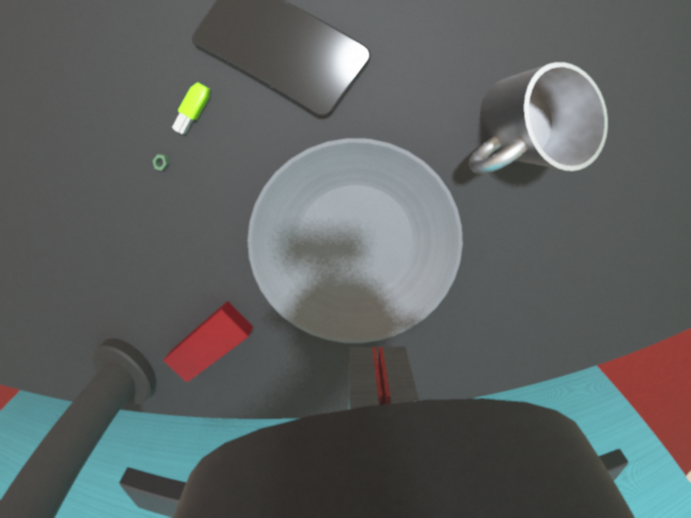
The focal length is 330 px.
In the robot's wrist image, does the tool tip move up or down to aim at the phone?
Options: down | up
up
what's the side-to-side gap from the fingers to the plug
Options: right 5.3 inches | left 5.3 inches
left 5.3 inches
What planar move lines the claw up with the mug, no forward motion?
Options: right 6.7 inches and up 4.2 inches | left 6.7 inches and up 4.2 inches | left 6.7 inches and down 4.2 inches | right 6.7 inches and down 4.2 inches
right 6.7 inches and up 4.2 inches
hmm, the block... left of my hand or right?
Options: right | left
left
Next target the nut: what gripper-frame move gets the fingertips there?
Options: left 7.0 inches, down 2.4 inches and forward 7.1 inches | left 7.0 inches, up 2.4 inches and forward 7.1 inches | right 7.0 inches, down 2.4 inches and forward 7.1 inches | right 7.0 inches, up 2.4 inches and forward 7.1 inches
left 7.0 inches, up 2.4 inches and forward 7.1 inches
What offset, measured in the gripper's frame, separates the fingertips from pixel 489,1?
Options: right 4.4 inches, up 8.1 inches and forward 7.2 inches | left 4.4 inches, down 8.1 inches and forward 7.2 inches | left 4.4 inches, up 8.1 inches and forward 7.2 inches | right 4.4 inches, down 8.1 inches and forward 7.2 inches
right 4.4 inches, up 8.1 inches and forward 7.2 inches
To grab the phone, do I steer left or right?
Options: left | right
left
